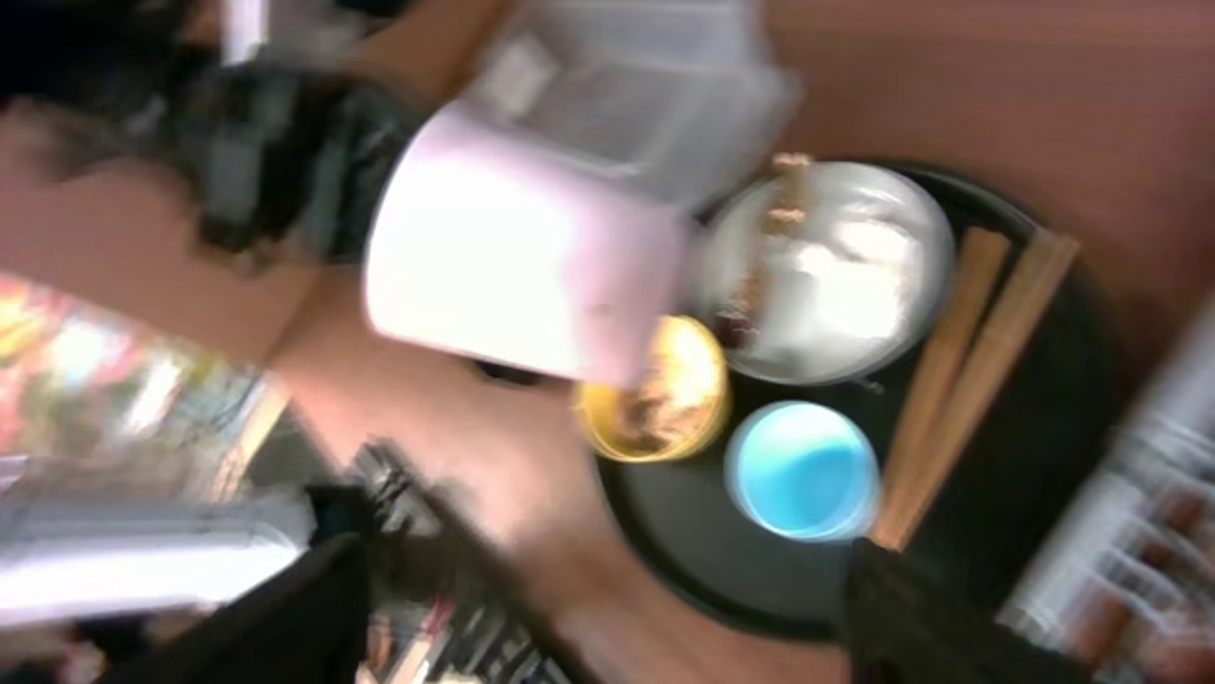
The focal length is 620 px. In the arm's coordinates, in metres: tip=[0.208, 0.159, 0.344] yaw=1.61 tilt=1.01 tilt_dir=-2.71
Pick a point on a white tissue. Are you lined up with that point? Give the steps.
White tissue: at (855, 257)
Where the gripper would land, going straight down: (915, 632)
Error right in the picture ≈ 0.013 m (measured in the arm's xy plane; from this camera angle, the point appears left of the landing spot)
Error up in the picture ≈ 0.241 m
Picture right, in the arm's axes = (cos(yaw), sin(yaw)) = (cos(1.61), sin(1.61)) = (-0.039, 0.999)
Picture up, in the arm's axes = (-sin(yaw), cos(yaw)) = (-0.999, -0.039)
Move = error right * picture right + error up * picture up = 0.013 * (-0.039, 0.999) + 0.241 * (-0.999, -0.039) = (-0.241, 0.004) m
Goal = tip + move = (0.208, 0.159) + (-0.241, 0.004) = (-0.033, 0.163) m
Length of the move = sqrt((-0.241)^2 + 0.004^2) = 0.241 m
Lined up (within 0.02 m)? 0.241 >= 0.02, so no
